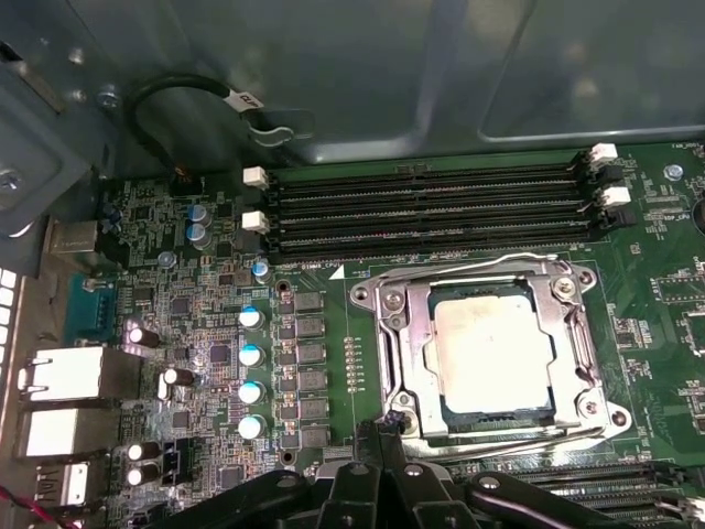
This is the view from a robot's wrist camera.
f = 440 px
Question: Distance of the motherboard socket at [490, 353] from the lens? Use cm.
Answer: Approximately 16.8 cm.

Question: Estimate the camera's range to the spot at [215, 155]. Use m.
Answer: Approximately 0.192 m.

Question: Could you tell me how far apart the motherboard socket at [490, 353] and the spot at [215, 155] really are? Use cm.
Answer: Approximately 14.2 cm.

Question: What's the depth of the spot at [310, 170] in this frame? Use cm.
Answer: Approximately 20.2 cm.

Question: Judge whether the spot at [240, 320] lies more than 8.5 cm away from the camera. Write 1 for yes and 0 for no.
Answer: 1

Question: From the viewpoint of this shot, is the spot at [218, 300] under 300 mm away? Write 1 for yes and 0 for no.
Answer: 1

